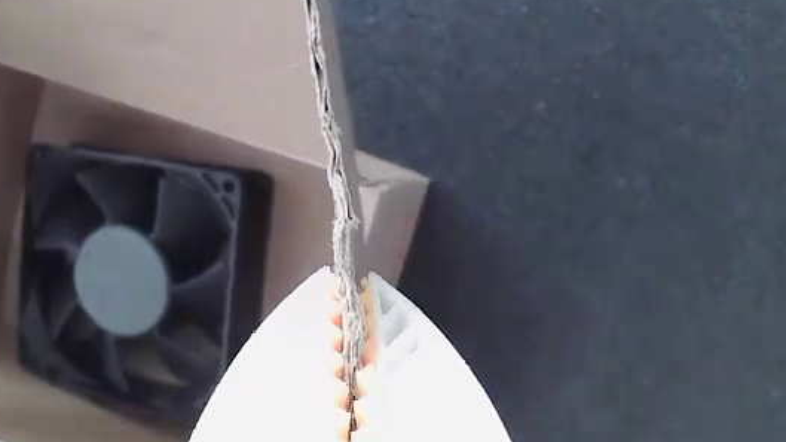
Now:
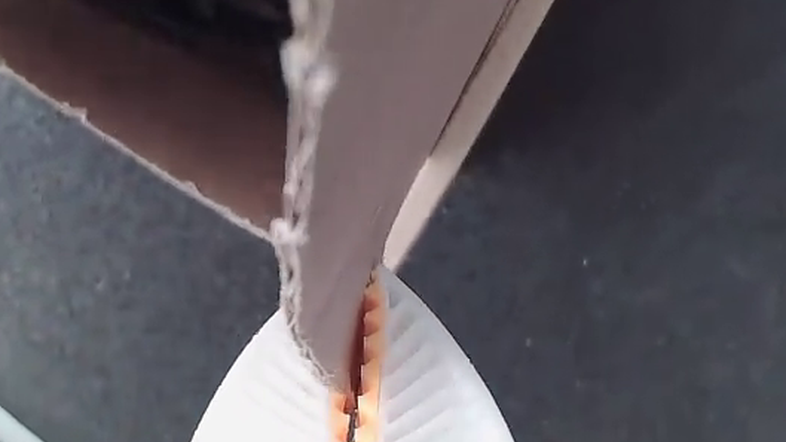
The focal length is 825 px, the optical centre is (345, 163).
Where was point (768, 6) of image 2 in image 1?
[554, 338]
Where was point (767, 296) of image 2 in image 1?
out of view
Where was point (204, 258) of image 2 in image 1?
out of view
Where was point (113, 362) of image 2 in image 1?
out of view
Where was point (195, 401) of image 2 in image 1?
out of view
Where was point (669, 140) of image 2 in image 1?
out of view
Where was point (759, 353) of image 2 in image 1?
out of view
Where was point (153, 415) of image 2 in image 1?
out of view
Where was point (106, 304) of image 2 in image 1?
out of view
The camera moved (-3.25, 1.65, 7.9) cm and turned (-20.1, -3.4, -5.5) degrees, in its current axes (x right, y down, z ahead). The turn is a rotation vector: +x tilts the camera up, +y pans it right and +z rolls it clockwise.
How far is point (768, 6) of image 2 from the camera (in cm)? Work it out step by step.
Same point in image 1: (554, 338)
Lens distortion: too large to triangulate
Depth ≈ 20.3 cm
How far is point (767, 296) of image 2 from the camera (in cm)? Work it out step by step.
Same point in image 1: out of view, so can't triangulate
Depth ≈ 22.6 cm
